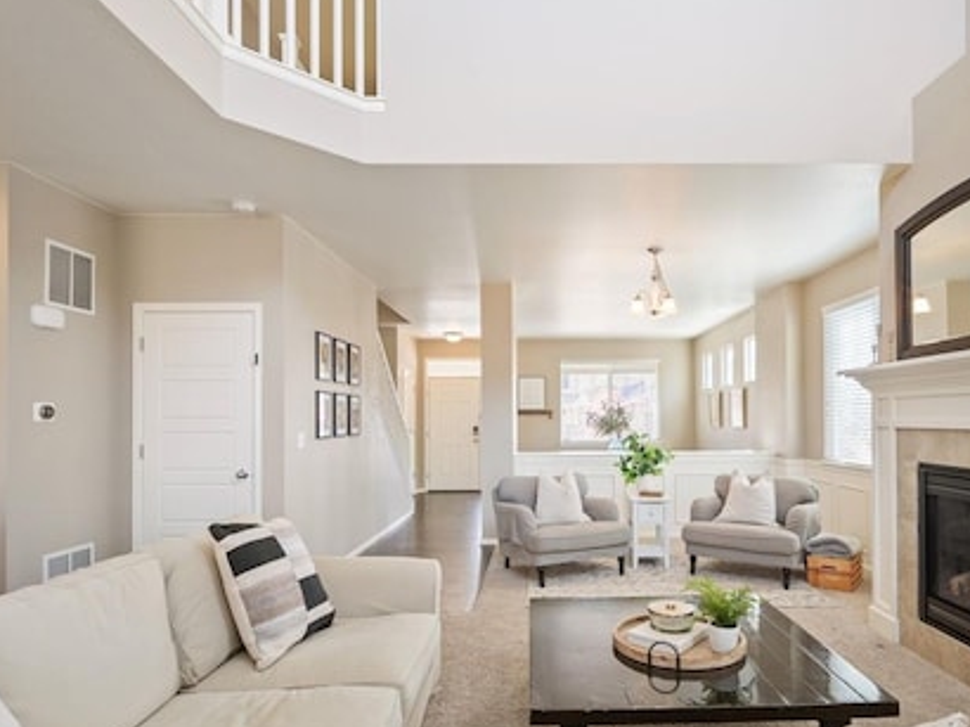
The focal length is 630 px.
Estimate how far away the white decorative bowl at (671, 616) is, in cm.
247.1
